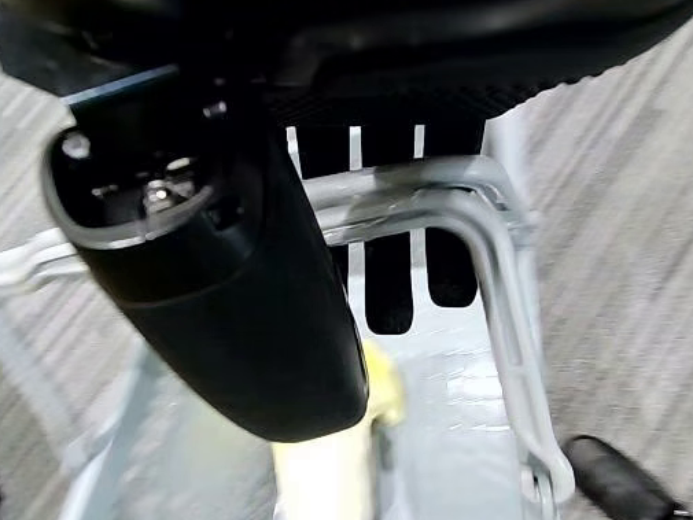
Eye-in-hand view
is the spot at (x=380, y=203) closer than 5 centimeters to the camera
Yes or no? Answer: no
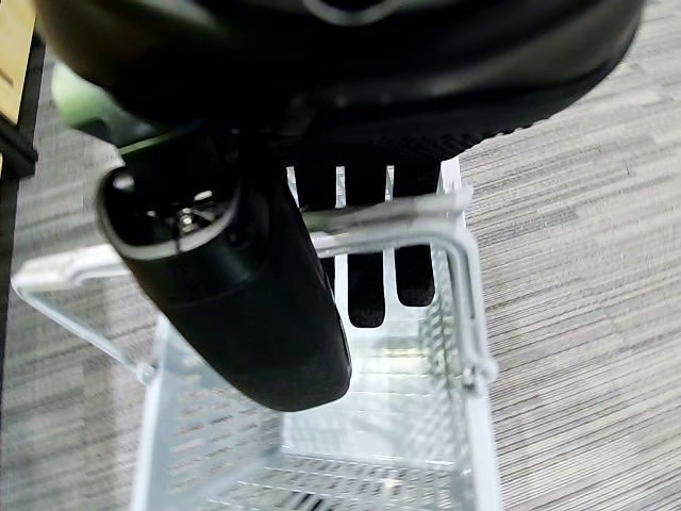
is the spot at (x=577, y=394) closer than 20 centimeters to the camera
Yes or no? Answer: no
